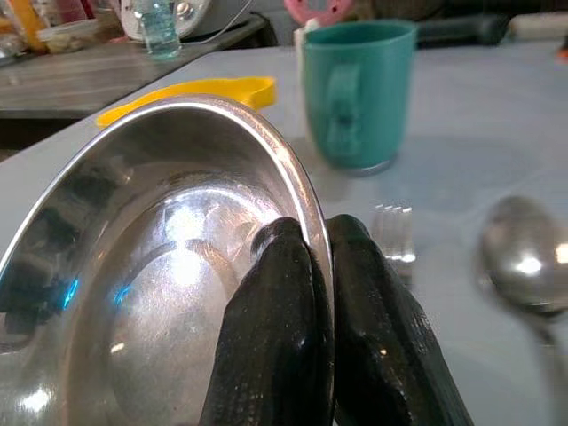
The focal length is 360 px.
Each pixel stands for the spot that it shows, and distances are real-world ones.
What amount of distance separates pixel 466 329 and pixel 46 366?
177 millimetres

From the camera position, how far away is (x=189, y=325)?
12.9 cm

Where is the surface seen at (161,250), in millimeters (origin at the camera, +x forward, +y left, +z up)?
(155, 53, -18)

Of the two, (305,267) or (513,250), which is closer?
(305,267)

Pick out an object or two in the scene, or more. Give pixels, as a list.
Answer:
- fork (392, 239)

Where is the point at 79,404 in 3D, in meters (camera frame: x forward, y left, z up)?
(0.139, 0.079, -0.075)

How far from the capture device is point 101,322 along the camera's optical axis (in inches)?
6.11

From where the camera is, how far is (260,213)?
0.423ft

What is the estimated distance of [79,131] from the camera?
1.502 ft

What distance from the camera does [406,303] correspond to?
0.207 feet

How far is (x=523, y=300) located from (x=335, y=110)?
14.5cm

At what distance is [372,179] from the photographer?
267 millimetres

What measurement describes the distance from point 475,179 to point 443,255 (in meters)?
0.088

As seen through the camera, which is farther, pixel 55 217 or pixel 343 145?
pixel 343 145

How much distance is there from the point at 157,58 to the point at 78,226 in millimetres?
694

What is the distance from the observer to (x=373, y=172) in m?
0.274

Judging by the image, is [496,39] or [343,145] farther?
[496,39]

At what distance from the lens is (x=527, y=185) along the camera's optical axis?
0.790 feet
